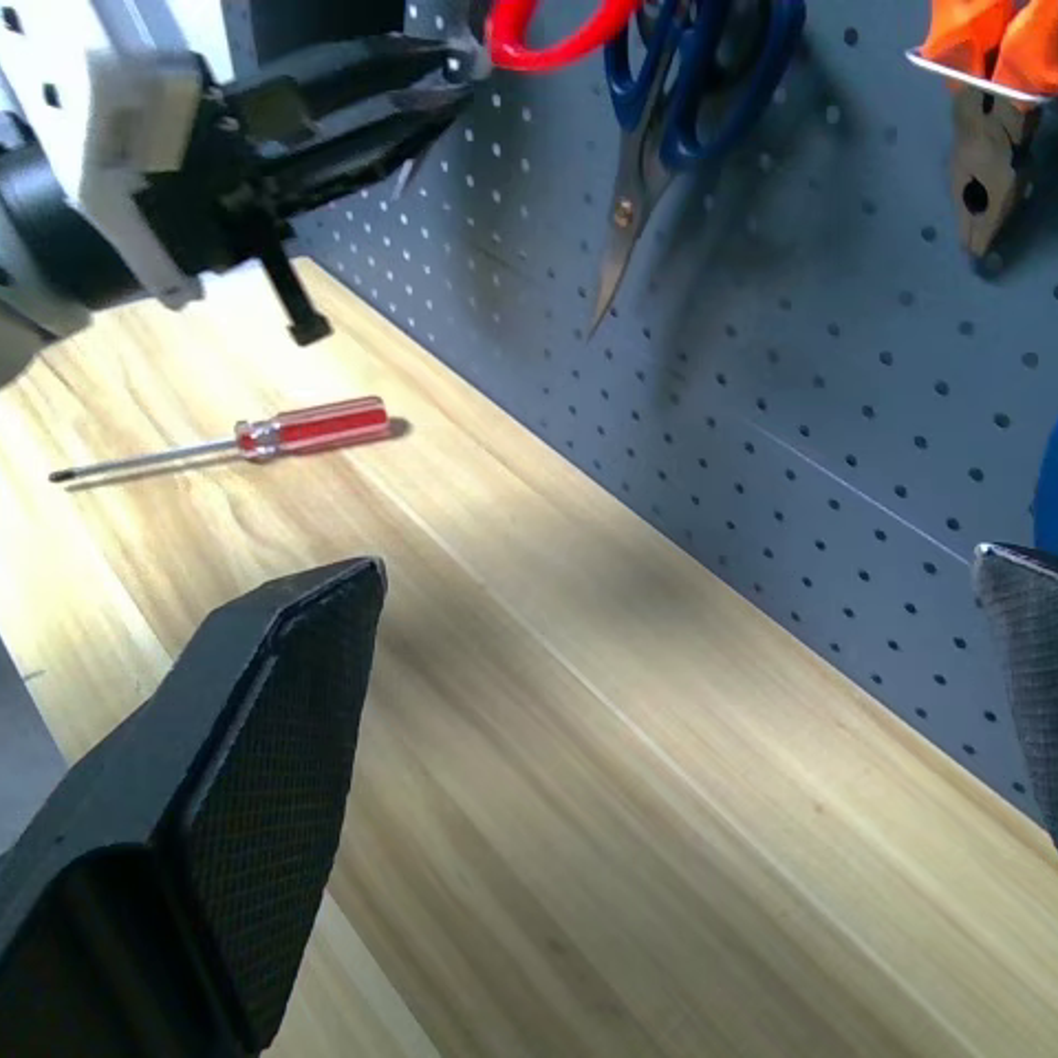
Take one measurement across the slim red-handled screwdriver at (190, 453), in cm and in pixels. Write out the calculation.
Actual span ≈ 18.7 cm
Endpoints: (52, 480), (387, 415)
Span in pixels = √((387 - 52)² + (480 - 415)²) = 341 px
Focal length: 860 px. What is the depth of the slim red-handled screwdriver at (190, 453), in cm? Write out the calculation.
Distance = focal length × actual span / span in pixels = 860 × 18.7 / 341 = 47.2 cm
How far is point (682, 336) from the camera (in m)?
0.42
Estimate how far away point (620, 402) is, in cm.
48.1
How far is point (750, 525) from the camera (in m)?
0.44
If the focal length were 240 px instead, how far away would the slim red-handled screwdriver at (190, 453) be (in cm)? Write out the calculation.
Distance = focal length × actual span / span in pixels = 240 × 18.7 / 341 = 13.2 cm
